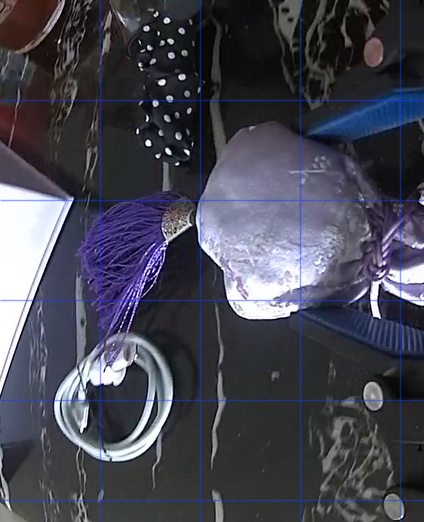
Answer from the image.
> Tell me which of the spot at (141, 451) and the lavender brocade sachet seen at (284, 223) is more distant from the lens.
The spot at (141, 451)
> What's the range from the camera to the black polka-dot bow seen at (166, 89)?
6.2 inches
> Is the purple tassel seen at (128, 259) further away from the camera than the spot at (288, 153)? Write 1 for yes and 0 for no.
1
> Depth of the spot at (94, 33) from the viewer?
9.0 inches
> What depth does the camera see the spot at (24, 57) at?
10.8 inches
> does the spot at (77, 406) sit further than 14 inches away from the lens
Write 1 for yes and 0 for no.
0
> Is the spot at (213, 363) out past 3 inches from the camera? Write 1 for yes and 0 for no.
1
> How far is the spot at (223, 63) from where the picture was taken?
6.8 inches
